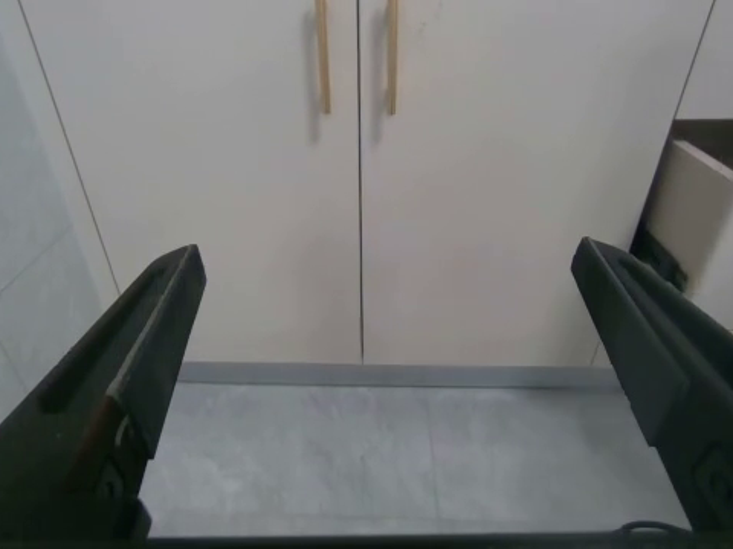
What is the true 3D distance from pixel (376, 400) to the cupboard doors at pixel (350, 168)? A rough figure will do.

49 cm

Report the depth value at the cupboard doors at pixel (350, 168). A rough figure will do.

69 cm

I want to know how far pixel (651, 46) is from the camera. A rough figure will do.

61 cm

Need to know if pixel (342, 131) is further from the camera than pixel (385, 288).

no

So how far away from us is pixel (619, 160) in this picture? A rough figure will do.

69 cm

